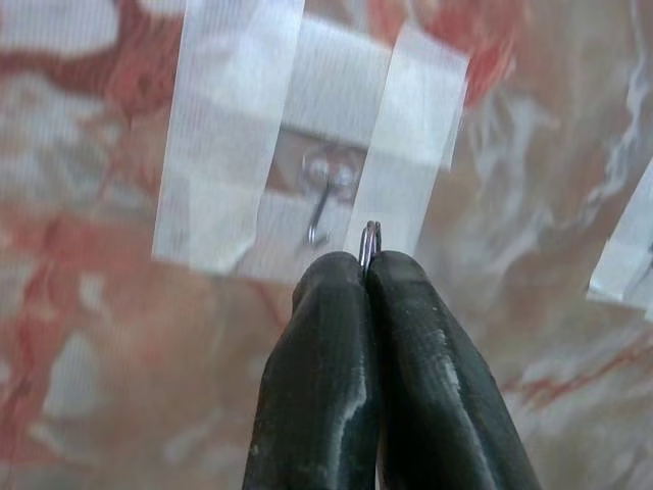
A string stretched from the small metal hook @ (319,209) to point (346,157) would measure 20 mm.
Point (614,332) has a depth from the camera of 217 mm.
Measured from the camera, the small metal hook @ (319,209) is 144 mm away.
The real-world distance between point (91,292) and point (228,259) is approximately 43 mm.
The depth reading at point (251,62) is 122 mm.
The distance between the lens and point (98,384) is 140 mm.
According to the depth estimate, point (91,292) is 129 mm from the camera.
